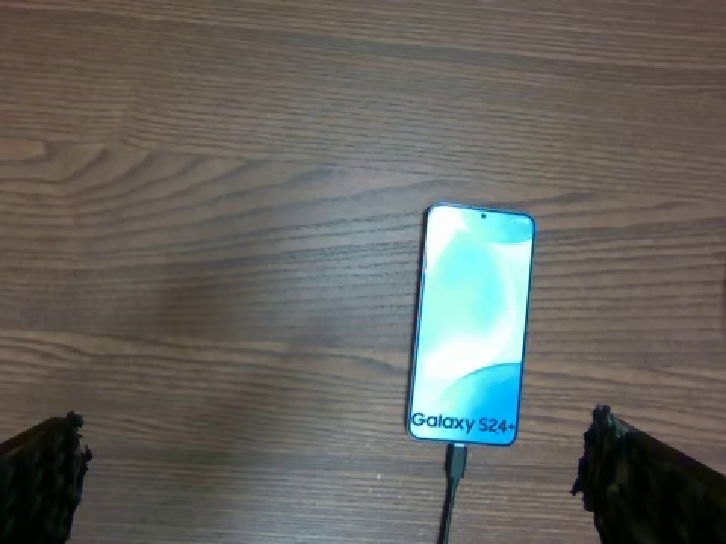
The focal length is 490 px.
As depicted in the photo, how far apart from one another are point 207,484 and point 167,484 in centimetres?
2.6

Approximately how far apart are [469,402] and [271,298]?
0.15m

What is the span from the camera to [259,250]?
32.0 cm

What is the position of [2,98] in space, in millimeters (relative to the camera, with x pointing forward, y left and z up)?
(295, 233, 112)

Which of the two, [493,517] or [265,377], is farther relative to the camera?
[493,517]

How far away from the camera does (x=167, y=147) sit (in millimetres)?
312

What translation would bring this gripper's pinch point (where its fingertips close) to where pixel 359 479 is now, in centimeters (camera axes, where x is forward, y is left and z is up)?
(23.2, -0.7, -10.4)

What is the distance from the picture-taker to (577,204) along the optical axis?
36.0cm

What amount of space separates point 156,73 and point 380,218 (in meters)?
0.18

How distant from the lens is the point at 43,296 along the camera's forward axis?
29.5 cm

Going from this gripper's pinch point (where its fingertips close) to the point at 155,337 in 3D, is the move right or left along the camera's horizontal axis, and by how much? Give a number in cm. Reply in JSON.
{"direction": "left", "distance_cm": 12.5}

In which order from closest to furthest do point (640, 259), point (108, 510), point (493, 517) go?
point (108, 510), point (493, 517), point (640, 259)

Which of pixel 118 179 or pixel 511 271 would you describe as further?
pixel 511 271

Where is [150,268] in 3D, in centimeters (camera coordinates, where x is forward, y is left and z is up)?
(30.7, 13.8, 0.2)

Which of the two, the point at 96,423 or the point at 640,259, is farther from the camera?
the point at 640,259

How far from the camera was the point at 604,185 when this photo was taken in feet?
1.20

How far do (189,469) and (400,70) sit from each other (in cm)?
30.2

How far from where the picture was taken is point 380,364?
0.33 meters

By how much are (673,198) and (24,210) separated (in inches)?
17.56

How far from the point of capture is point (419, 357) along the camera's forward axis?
33.0 cm

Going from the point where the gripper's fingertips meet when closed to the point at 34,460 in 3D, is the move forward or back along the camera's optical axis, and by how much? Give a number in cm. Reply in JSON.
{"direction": "back", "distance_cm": 2.0}

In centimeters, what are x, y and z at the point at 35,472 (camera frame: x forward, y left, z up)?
(7.5, 5.3, -3.3)

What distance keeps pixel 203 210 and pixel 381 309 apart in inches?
5.31

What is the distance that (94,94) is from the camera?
1.002 feet

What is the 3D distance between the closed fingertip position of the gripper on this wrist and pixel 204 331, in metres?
0.24

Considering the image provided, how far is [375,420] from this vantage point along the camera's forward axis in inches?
12.99

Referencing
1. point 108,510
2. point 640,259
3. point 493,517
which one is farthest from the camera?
point 640,259
